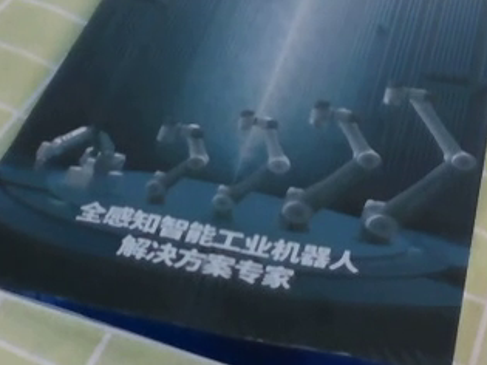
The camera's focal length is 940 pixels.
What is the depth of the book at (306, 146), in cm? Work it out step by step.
Real size ≈ 21.5 cm
Edges: (54, 74), (476, 195)
Apparent size = √((476 − 54)² + (195 − 74)²) = 439 px
Depth = focal length × real size / apparent size = 940 × 21.5 / 439 = 46.0 cm
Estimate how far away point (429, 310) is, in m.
0.39
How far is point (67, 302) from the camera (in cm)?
39.1
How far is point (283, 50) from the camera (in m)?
0.50
